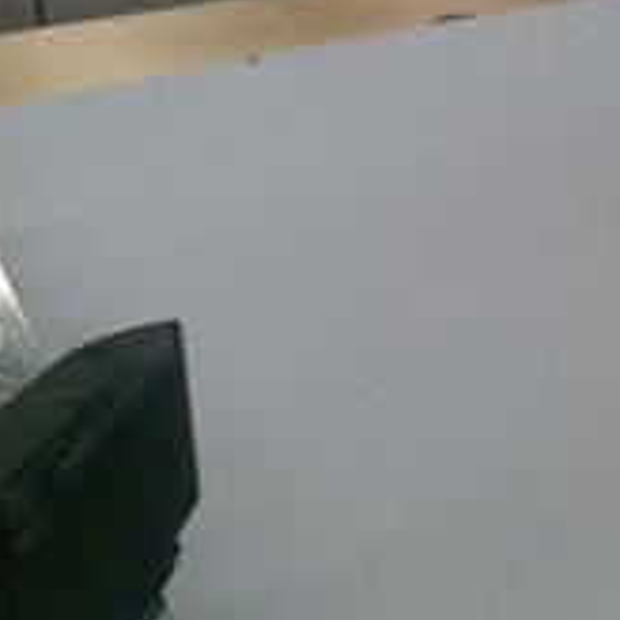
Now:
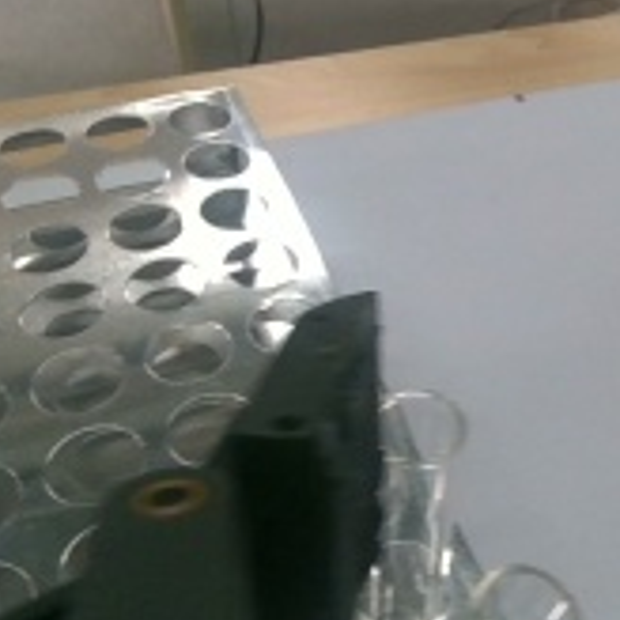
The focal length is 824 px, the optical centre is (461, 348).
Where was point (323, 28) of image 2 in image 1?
[116, 10]
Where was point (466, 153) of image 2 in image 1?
[195, 115]
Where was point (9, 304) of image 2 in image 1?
out of view
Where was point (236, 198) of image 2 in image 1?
out of view
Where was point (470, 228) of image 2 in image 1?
[195, 187]
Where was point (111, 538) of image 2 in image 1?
on the gripper
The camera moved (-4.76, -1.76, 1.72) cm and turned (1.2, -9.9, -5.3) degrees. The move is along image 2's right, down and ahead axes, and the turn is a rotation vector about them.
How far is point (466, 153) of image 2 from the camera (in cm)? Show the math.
Match in image 1: (195, 115)
Lens distortion: small
Corrected for the turn = (195, 115) rotated by (-1.2, 9.9, 5.3) degrees = (367, 126)
Disparity in x = 367 - 466 = -99 px
Pixels from centre = 367 - 461 = -94 px
Depth = (focal length · move right - pixels from centre · move ahead) / disparity = (824 · (-4.76) - (-94) · 1.72) / (-99) = (-3922.24 - (-161.68)) / (-99) = -3760.56 / (-99) = 38.0 cm
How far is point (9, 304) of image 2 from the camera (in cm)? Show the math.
Match in image 1: out of view, so can't triangulate
Estimated depth ≈ 19.1 cm
